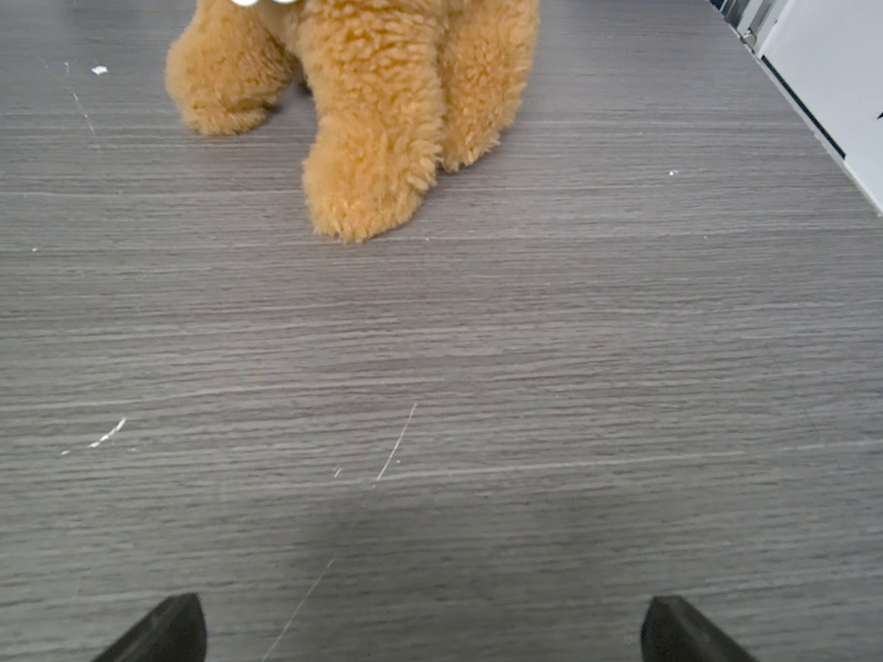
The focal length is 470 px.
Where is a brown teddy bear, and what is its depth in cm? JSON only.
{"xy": [389, 72], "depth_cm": 17.5}
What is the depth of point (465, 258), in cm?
19.8
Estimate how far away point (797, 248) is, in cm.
22.2
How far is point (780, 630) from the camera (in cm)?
13.3
